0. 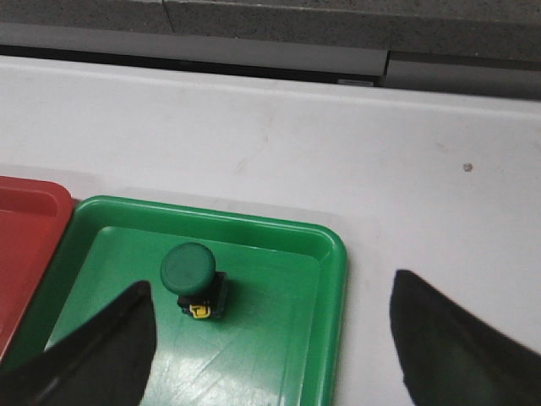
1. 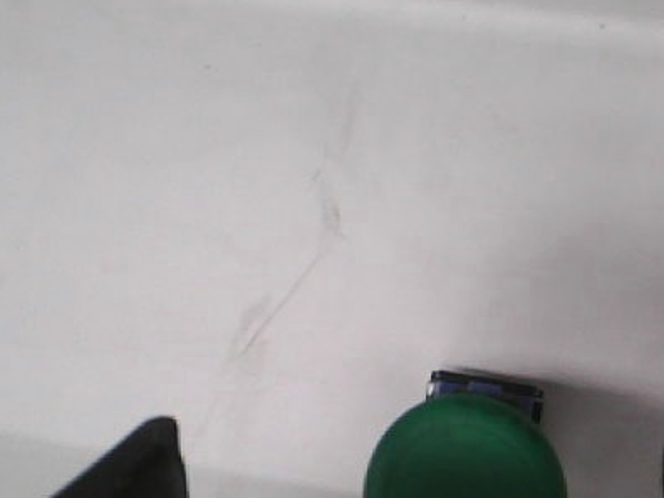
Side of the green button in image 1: right.
